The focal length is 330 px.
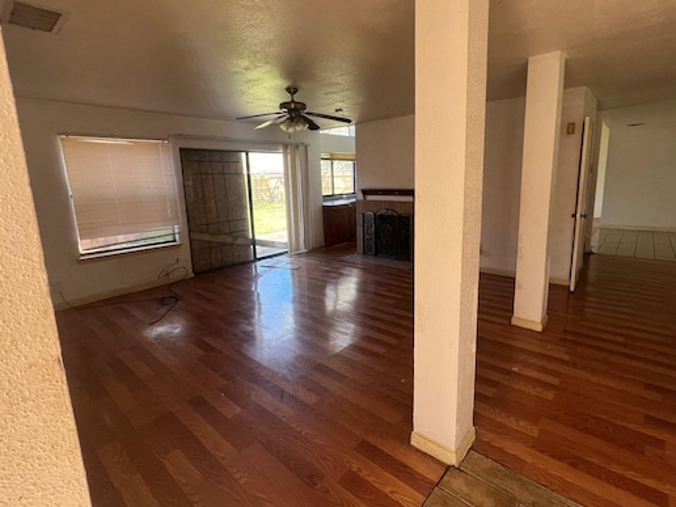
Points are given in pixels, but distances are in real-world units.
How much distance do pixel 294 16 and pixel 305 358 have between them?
233 cm

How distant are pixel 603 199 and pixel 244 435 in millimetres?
9116

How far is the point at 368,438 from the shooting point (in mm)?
1857

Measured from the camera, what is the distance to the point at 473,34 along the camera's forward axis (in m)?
1.25

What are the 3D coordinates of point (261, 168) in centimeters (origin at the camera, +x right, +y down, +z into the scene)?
(-134, -151, 574)

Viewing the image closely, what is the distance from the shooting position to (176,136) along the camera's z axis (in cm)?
445

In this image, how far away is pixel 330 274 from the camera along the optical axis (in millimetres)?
4852

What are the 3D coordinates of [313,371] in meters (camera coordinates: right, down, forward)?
(-0.17, 0.85, 2.47)

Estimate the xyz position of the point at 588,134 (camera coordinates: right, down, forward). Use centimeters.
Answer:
(252, -120, 320)

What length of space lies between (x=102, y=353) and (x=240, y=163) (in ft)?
11.1

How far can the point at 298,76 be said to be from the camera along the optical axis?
2.88 metres

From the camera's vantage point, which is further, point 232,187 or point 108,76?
point 232,187

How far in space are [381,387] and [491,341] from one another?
112 cm

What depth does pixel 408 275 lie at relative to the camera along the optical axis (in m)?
4.66

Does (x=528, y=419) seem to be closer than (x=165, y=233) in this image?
Yes

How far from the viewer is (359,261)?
547 centimetres

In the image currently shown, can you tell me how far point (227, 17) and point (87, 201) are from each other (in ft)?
10.6

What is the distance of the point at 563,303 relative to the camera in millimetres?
3449

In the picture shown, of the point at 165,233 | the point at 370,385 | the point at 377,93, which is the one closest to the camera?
the point at 370,385

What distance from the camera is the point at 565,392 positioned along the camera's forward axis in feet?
6.97

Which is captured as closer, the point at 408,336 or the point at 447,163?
the point at 447,163

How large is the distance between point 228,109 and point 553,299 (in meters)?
4.46

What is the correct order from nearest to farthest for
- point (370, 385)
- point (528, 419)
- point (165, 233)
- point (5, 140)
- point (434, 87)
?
point (5, 140)
point (434, 87)
point (528, 419)
point (370, 385)
point (165, 233)
